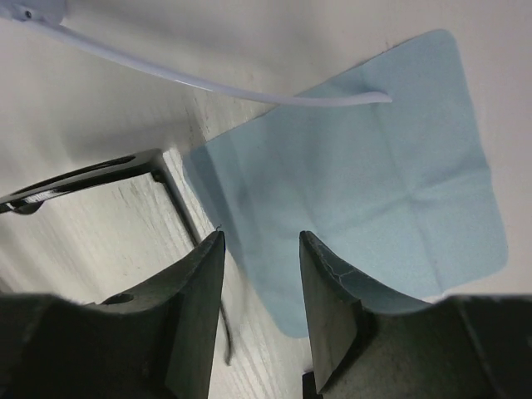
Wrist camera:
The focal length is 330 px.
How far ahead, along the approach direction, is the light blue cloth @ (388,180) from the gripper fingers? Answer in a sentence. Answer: The along-axis distance from the fingertips to the light blue cloth works out to 29 mm.
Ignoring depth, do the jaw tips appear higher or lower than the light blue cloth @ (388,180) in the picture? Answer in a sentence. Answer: In the picture, the jaw tips appear lower than the light blue cloth @ (388,180).
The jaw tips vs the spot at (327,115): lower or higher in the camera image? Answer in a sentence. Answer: The jaw tips are lower in the camera image.
